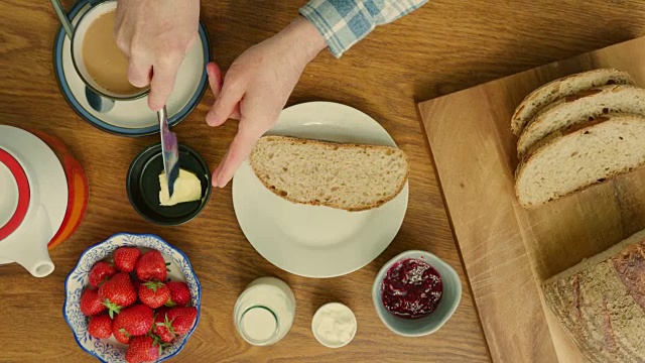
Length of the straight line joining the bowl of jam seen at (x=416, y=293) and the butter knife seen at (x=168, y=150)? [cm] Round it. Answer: roughly 31 centimeters
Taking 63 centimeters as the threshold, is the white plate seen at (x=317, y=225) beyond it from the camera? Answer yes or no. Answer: Yes.
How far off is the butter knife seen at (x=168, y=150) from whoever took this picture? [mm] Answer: Maybe 913 millimeters.
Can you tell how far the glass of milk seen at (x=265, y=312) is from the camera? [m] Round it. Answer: The depth is 0.95 meters.
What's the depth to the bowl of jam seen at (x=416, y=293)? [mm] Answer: 966 millimeters from the camera.
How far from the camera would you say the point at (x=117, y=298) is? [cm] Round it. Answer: About 92 centimeters.
